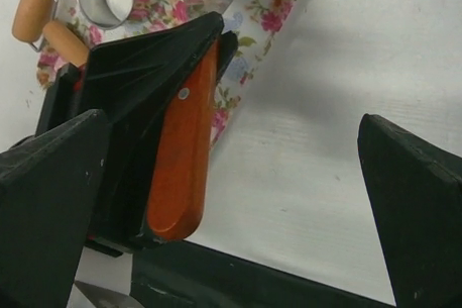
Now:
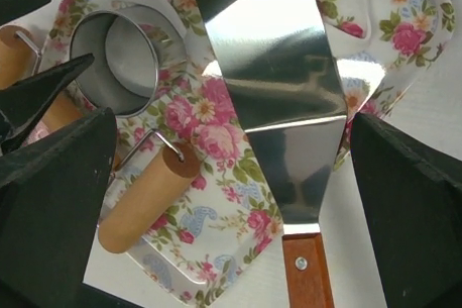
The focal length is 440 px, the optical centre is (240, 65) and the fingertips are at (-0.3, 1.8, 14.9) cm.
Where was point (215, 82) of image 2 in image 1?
[182, 3]
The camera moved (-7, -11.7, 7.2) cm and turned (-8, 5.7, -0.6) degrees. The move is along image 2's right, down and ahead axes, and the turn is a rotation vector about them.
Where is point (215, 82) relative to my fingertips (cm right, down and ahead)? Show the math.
In image 1: (182, 3)
Lens distortion: small
With the camera's turn undone = (182, 3) rotated by (8, -5.7, 0.6) degrees = (135, -64)
Disparity in y = -64 - 82 = -146 px
Pixels from centre = -64 - 65 = -129 px
Depth = (focal length * move down - pixels from centre * move ahead) / disparity = (440 * (-11.7) - (-129) * 7.2) / (-146) = (-5148 - (-928.8)) / (-146) = -4219.2 / (-146) = 28.9 cm
Right of the camera = (x - centre x) * depth / focal length = (215 - 240) * 28.9 / 440 = -1.6 cm
Down from the camera = (y - centre y) * depth / focal length = (82 - 65) * 28.9 / 440 = 1.1 cm
Offset = (right, down, depth) - fingertips = (-1.6, 1.1, 28.9) - (-0.3, 1.8, 14.9) = (-1.3, -0.7, 14.0) cm
If I closed now, would that point be between the fingertips? no
